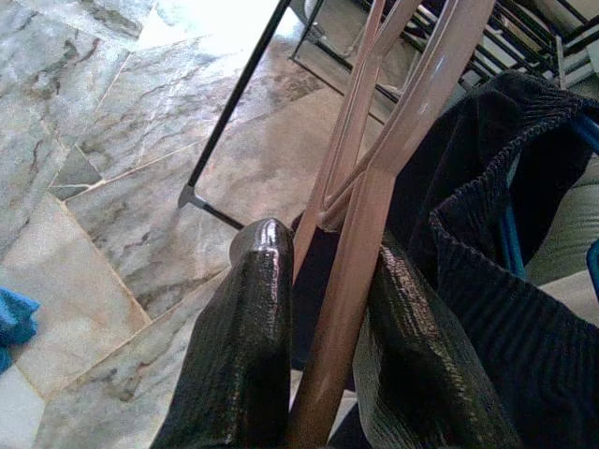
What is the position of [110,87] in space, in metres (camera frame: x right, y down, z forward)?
(-0.463, -0.323, 0.919)

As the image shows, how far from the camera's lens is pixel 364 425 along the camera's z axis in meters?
0.07

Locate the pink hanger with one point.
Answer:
(373, 177)

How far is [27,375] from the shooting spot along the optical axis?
63.0 cm

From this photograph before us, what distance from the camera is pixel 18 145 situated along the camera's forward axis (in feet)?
2.54

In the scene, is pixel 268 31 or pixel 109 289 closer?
pixel 268 31

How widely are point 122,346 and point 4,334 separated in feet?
0.60

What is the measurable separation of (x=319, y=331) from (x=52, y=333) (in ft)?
2.51

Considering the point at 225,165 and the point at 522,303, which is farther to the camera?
the point at 225,165

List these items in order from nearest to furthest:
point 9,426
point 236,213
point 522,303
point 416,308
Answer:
point 416,308
point 522,303
point 9,426
point 236,213

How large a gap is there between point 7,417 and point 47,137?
537 millimetres

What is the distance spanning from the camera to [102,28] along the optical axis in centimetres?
97.7

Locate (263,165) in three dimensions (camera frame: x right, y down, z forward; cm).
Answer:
(-9.9, -14.6, 101.6)

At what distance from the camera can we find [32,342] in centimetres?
65.0

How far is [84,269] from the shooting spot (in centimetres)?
73.1

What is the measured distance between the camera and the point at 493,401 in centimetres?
5.4

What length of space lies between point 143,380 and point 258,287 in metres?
0.75

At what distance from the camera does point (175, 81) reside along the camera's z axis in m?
1.01
